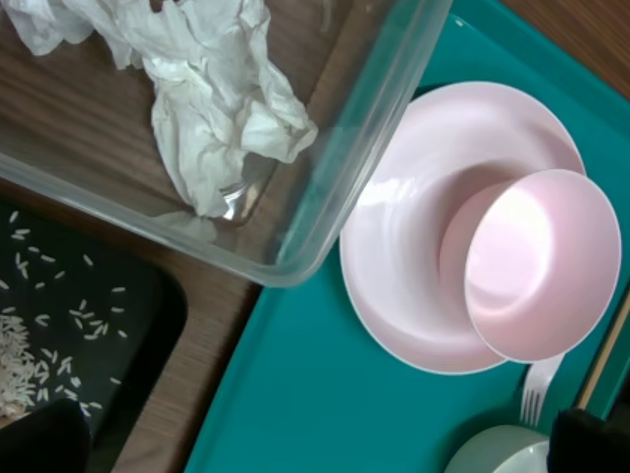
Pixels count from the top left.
If the white bowl at (509,460) were pushed a little toward the right edge of the frame, would it get farther from the centre?
1: no
2: yes
-> 2
From which side should air be blown at the pale pink bowl at (533,235) to move it toward the photo's middle, right or left?
1: right
2: left
-> 1
After a pan to centre the white bowl at (509,460) that stops halfway, on which side of centre does the white bowl at (509,460) remain, right or left?
1: left
2: right
-> 2
